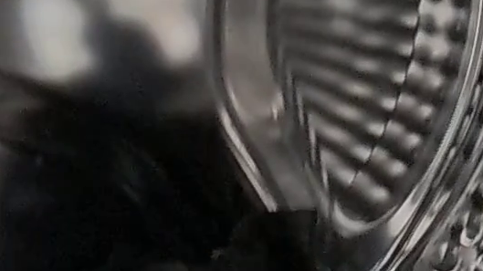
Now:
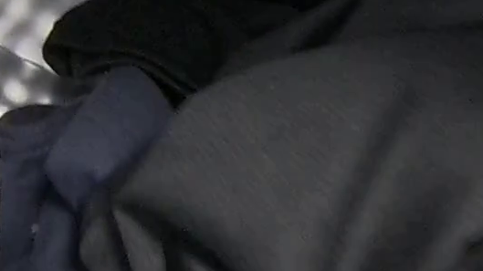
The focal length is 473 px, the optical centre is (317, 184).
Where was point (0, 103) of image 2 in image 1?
out of view
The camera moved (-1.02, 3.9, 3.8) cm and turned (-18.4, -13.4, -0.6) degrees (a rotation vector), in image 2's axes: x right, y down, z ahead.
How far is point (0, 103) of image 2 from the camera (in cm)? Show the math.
Match in image 1: out of view, so can't triangulate
Estimated depth: about 23.2 cm
